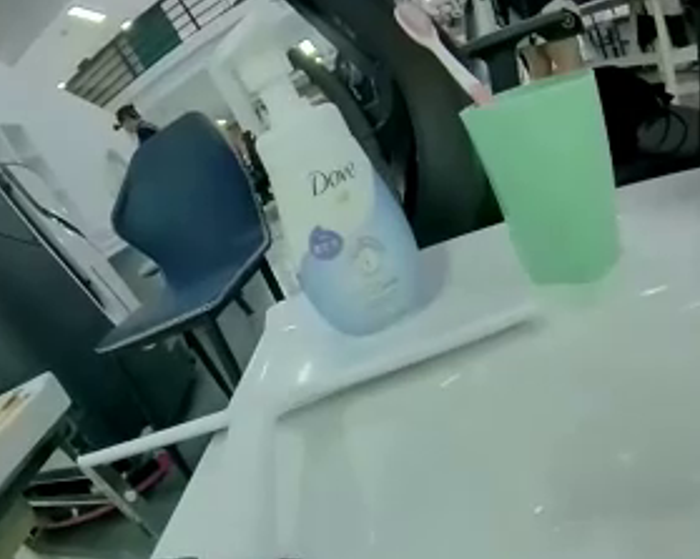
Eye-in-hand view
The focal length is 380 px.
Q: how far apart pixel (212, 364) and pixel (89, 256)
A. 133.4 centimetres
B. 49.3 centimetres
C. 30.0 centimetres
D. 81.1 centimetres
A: B
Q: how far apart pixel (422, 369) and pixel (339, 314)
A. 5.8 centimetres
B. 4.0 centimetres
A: A
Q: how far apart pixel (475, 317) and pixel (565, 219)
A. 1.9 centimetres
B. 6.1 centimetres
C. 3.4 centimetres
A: B
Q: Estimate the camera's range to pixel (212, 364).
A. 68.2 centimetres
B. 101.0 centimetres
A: B
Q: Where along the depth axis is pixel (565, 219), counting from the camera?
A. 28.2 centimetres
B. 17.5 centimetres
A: B
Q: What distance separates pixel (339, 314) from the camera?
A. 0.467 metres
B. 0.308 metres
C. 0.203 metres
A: C
